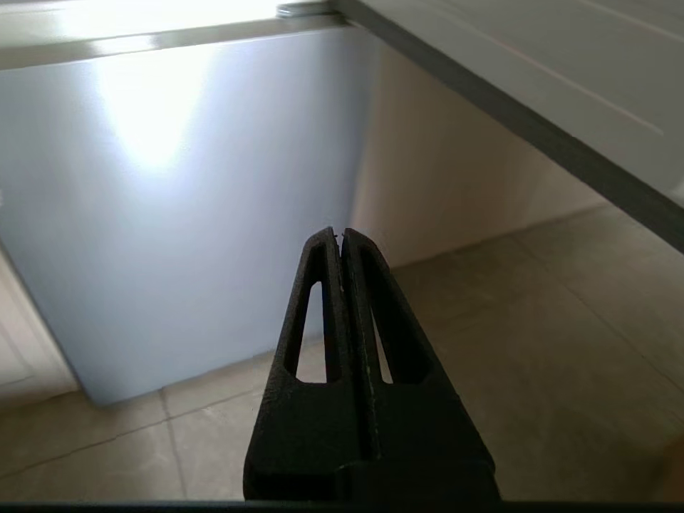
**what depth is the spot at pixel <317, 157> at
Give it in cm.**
81.4 centimeters

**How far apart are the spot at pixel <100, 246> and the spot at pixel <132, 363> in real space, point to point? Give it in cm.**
32.6 centimeters

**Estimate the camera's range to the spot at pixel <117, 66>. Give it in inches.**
21.9 inches

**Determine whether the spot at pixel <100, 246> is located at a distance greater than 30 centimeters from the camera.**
yes

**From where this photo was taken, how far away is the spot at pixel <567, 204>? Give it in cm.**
153.9 centimeters

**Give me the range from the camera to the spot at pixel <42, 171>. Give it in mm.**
590 millimeters

